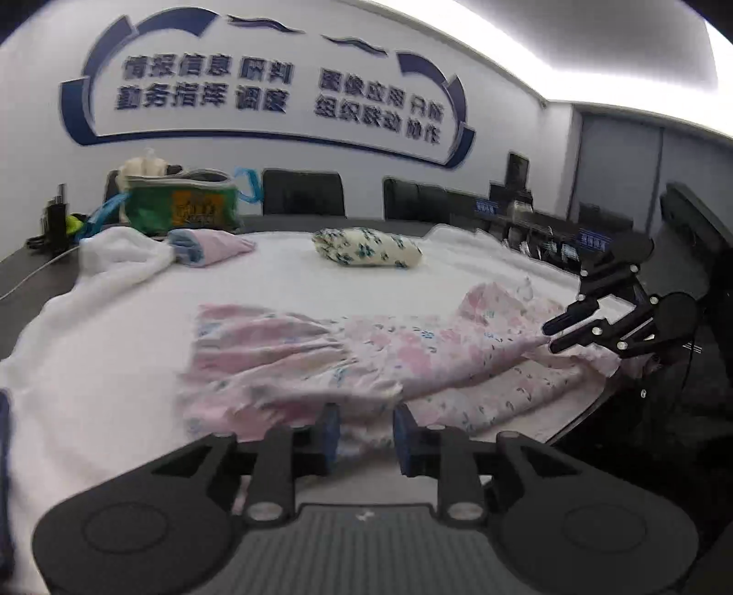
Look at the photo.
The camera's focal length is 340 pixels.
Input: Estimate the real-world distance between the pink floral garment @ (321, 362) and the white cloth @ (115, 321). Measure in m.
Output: Roughly 0.267 m in a straight line.
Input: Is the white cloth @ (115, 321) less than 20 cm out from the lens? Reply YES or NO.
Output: NO
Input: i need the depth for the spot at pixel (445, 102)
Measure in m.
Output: 2.837 m or so.
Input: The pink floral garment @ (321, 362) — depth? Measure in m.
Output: Estimated at 0.188 m.
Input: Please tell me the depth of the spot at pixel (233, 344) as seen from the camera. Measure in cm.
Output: Somewhere near 19.8 cm.
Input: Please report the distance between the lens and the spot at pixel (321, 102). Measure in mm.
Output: Depth: 2341 mm.
